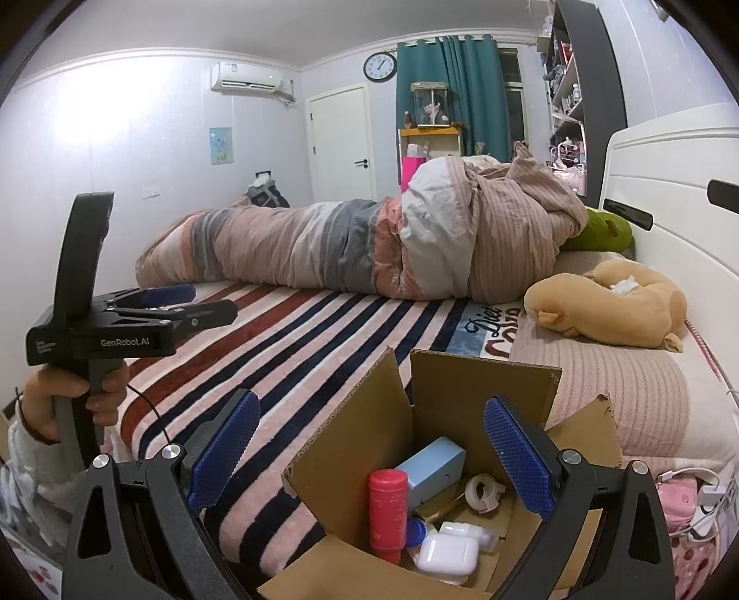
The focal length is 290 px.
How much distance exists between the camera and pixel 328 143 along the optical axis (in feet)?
10.200

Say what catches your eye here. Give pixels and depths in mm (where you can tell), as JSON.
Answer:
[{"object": "red bottle", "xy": [386, 512], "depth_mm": 185}, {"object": "white earbud case", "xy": [446, 554]}, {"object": "light blue box", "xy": [431, 467], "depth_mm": 224}, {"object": "green plush", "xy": [600, 232], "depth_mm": 561}, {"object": "tape roll", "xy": [482, 491], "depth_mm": 244}, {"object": "open cardboard box", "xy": [466, 392], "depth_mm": 226}]

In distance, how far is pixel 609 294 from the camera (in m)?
0.339

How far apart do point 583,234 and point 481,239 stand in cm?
33.4

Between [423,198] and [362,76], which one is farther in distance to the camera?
[362,76]

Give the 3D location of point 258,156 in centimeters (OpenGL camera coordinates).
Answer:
(-122.1, 174.7, -261.7)

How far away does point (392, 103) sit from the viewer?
253.3 cm

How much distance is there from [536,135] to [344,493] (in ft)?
10.317

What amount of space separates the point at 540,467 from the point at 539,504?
13 mm

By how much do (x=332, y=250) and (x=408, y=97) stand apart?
2.674 m

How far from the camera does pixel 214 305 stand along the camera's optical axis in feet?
0.590

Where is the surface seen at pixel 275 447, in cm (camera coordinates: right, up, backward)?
(-13.0, -18.3, -34.7)

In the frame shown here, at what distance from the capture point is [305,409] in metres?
0.416

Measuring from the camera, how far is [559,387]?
282 mm

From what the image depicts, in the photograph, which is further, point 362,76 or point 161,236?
point 362,76

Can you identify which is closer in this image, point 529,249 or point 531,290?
point 531,290

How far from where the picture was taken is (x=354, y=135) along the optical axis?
291.8 centimetres

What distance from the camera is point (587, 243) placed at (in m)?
0.586
